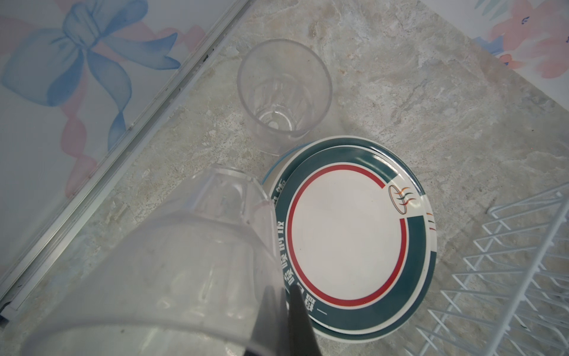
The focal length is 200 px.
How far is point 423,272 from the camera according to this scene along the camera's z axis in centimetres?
21.7

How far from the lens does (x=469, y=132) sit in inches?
12.07

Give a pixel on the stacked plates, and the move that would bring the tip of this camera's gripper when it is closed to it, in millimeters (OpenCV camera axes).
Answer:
[347, 234], offset (78, 4, 131)

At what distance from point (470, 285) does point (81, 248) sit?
18.61 inches

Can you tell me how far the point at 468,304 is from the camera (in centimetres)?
26.1

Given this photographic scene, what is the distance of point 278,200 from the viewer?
203 mm

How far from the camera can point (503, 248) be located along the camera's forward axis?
28.3 cm

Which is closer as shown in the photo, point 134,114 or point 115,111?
point 115,111

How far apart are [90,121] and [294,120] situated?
0.758ft

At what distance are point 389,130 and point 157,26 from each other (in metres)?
0.320

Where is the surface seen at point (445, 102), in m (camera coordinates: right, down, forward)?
(0.259, -0.117, 0.309)

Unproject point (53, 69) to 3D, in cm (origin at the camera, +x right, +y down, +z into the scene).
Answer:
(-18.9, -8.9, 16.6)

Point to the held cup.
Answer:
(184,262)

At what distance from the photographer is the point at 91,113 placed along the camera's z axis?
0.703ft

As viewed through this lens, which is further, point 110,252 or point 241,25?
point 241,25

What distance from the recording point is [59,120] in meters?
0.191

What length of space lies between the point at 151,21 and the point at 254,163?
18.4 cm

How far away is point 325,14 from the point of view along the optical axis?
30.2cm

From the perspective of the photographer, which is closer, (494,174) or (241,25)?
(241,25)

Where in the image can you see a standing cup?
(283, 92)
